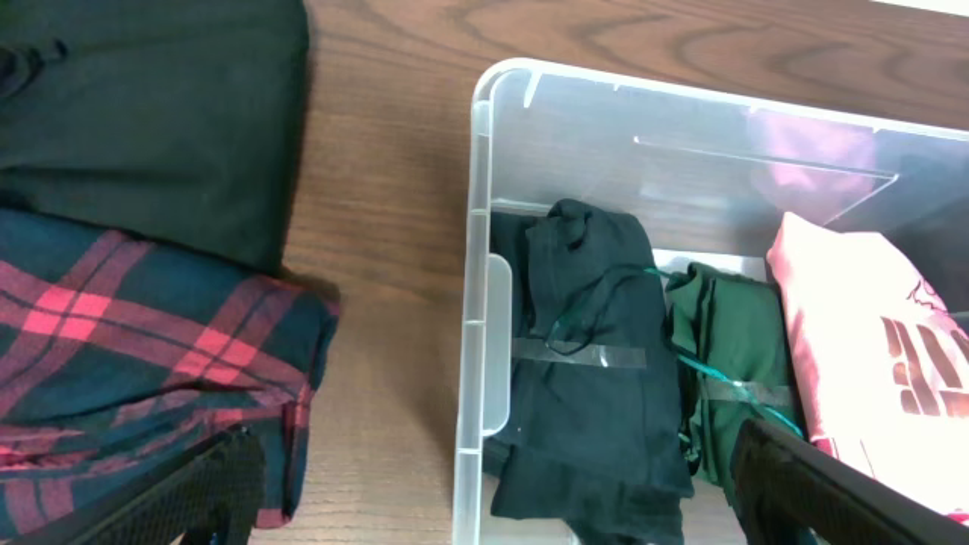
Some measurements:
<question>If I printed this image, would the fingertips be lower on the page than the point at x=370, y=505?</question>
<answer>No.</answer>
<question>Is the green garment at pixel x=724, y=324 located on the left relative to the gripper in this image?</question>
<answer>No.</answer>
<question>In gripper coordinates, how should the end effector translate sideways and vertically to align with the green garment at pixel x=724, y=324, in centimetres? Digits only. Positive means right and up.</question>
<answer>[15, -9]</answer>
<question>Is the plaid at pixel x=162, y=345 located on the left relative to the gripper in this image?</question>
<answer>Yes.</answer>
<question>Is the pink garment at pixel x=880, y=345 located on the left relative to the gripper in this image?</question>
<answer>No.</answer>
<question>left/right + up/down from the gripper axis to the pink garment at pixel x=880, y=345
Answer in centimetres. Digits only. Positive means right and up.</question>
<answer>[25, -11]</answer>
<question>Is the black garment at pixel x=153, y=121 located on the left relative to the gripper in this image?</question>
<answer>Yes.</answer>
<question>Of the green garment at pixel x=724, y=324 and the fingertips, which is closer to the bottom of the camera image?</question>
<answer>The fingertips.</answer>
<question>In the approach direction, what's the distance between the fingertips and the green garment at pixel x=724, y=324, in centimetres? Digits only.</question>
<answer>19</answer>
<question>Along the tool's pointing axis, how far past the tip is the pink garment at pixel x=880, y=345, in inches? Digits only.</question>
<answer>7</answer>
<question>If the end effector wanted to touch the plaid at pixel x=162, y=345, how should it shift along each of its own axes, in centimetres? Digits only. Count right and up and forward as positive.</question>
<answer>[-17, -7, 14]</answer>
